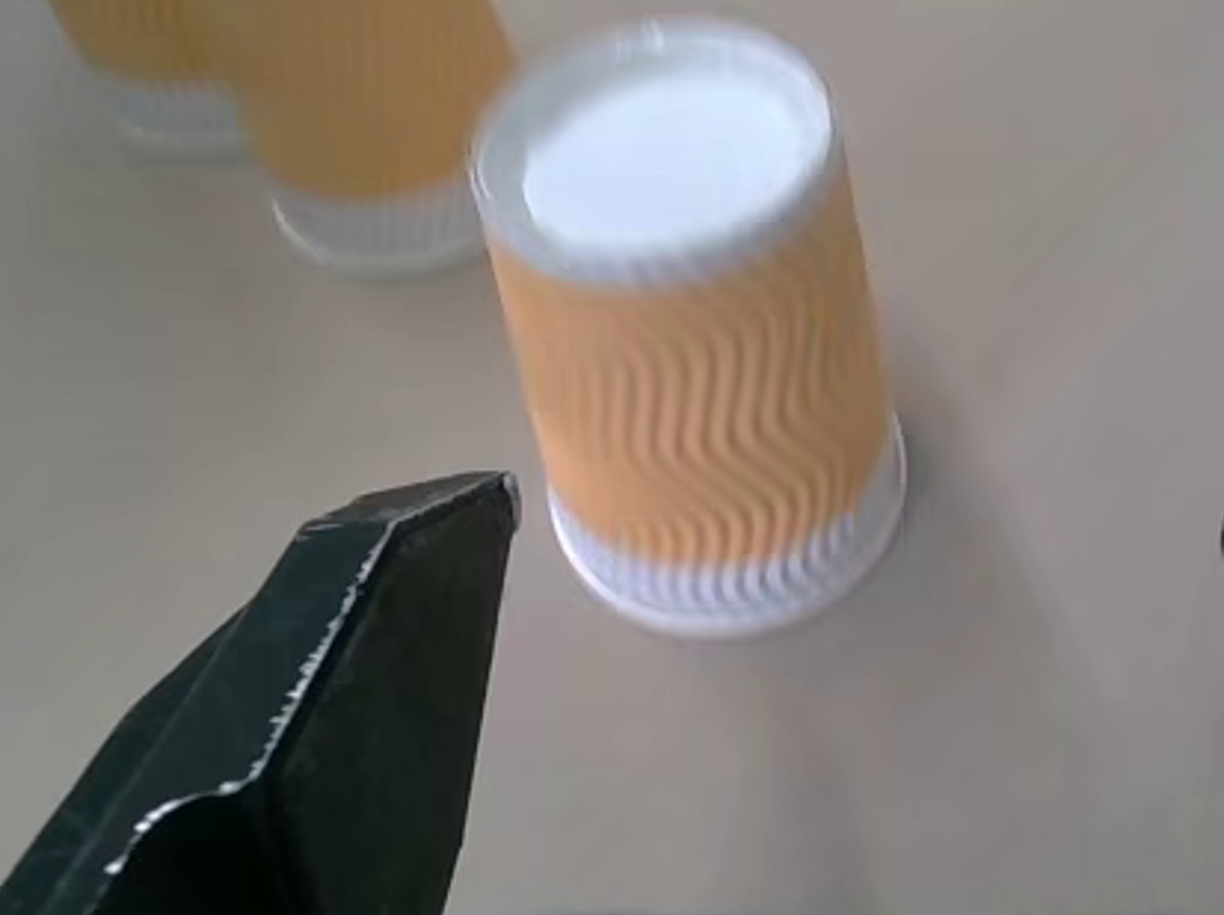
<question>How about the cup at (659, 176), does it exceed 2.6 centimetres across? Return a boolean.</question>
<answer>True</answer>
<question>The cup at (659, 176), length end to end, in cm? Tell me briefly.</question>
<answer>That's around 10.4 centimetres.</answer>
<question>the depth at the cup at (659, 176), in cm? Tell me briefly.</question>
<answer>I'd estimate 16.7 centimetres.</answer>
